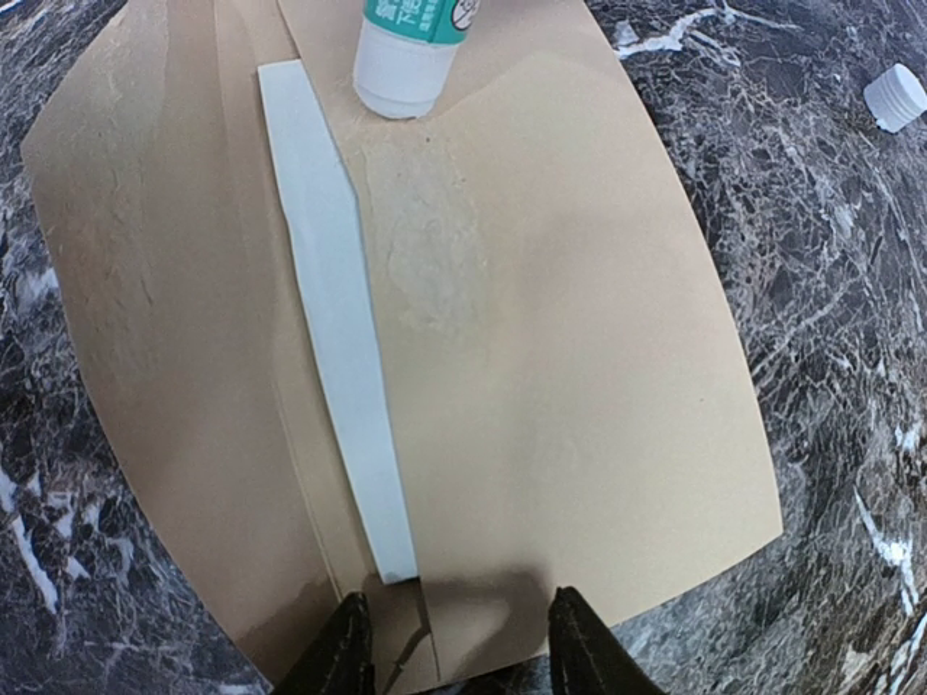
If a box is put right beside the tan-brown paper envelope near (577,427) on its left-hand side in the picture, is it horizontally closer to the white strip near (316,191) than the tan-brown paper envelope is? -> Yes.
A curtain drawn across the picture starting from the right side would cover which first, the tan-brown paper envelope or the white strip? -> The tan-brown paper envelope.
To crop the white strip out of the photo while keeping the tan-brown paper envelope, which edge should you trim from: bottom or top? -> Top.
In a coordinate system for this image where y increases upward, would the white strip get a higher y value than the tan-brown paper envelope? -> Yes.
